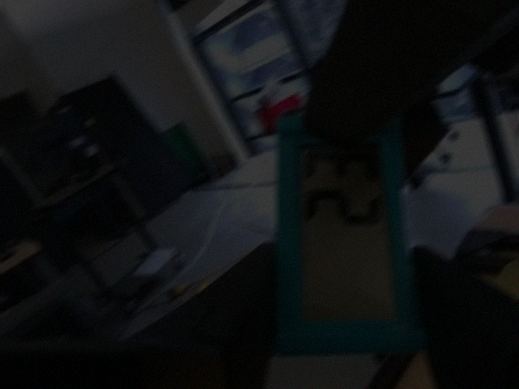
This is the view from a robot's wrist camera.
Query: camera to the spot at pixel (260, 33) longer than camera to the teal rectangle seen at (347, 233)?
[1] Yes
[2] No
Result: 1
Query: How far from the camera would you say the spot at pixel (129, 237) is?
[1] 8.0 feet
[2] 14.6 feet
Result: 2
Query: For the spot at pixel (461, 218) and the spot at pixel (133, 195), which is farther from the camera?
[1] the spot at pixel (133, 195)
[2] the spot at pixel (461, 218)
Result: 1
